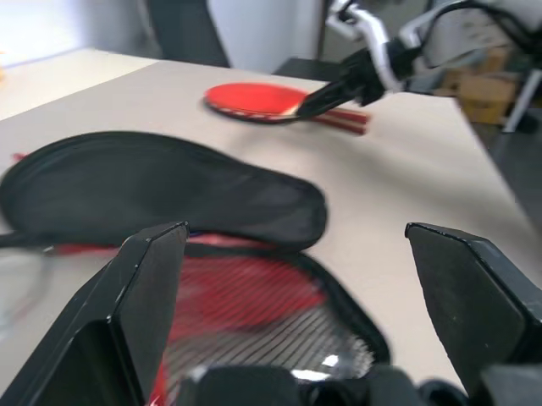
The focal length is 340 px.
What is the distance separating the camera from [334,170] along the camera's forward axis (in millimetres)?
370

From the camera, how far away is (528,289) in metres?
0.063

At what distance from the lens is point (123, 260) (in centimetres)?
7.0

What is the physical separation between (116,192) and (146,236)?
242 mm

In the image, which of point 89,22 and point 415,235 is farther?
point 89,22

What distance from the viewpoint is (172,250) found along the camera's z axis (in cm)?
8.8

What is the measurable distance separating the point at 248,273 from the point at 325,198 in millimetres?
131

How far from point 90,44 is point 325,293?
894mm

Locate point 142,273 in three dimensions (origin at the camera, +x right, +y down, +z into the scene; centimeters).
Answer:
(-2.7, 1.4, 6.9)

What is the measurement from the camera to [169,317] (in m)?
0.084

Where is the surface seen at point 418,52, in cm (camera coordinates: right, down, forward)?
(15.0, -15.6, 33.5)

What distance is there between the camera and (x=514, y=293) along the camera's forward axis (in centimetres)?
6.2

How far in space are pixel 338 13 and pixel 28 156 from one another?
1.133ft

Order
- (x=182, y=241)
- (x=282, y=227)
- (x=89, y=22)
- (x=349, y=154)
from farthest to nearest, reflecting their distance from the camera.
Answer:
1. (x=89, y=22)
2. (x=349, y=154)
3. (x=282, y=227)
4. (x=182, y=241)

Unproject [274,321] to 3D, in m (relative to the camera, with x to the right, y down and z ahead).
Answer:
(0.002, 0.068, 0.194)

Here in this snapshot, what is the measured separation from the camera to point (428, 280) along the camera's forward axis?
9.0cm

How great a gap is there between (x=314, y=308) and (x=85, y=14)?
2.990 feet

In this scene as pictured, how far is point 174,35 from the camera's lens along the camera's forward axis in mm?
871

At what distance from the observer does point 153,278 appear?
0.242 ft

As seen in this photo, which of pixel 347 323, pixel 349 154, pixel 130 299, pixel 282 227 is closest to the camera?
pixel 130 299

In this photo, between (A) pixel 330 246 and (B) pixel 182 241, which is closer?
(B) pixel 182 241

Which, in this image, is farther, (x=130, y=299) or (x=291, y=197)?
(x=291, y=197)
